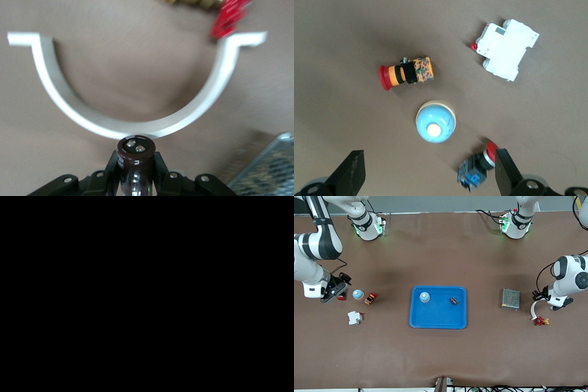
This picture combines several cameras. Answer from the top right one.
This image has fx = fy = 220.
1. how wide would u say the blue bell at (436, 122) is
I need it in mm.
The blue bell at (436, 122): about 62 mm.
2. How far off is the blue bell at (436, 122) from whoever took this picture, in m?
Close to 0.323 m.
